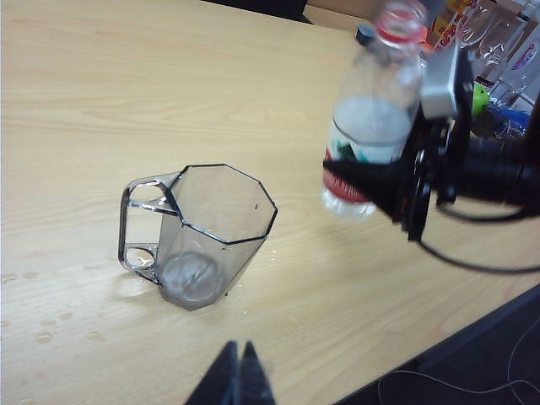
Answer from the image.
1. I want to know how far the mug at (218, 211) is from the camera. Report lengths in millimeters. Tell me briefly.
Estimated at 323 mm.
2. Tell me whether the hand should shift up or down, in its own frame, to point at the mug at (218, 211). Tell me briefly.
You'd move down.
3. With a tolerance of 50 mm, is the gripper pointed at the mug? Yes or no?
no
